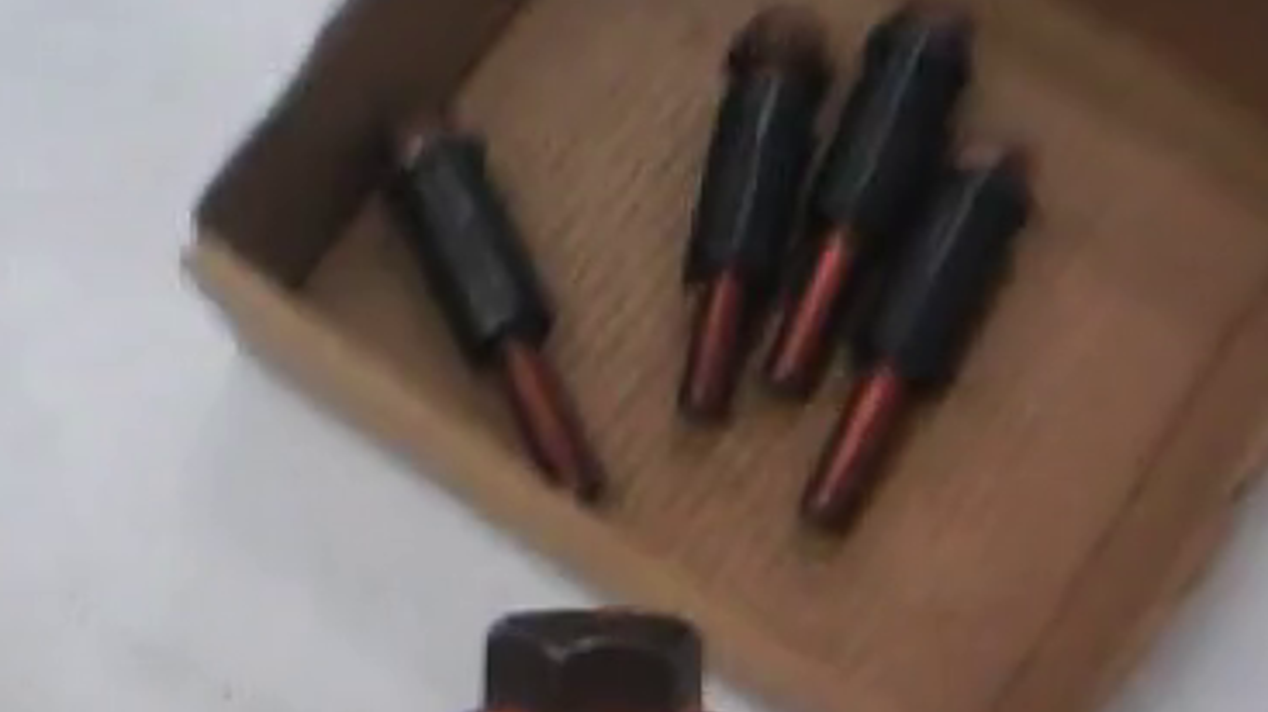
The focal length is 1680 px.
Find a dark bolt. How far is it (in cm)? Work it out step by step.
Position in the image: (893, 126)
Edge pixels: (792, 397), (938, 12)
Apparent span = sqrt((938 - 792)^2 + (397 - 12)^2) = 412 px
Actual span: about 7.6 cm
Distance from the camera = focal length * actual span / apparent span = 1680 * 7.6 / 412 = 31.0 cm
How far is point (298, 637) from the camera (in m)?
0.291
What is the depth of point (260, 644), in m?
0.290
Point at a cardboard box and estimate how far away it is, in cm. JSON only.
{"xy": [1248, 91], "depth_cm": 31.3}
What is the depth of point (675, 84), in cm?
32.3
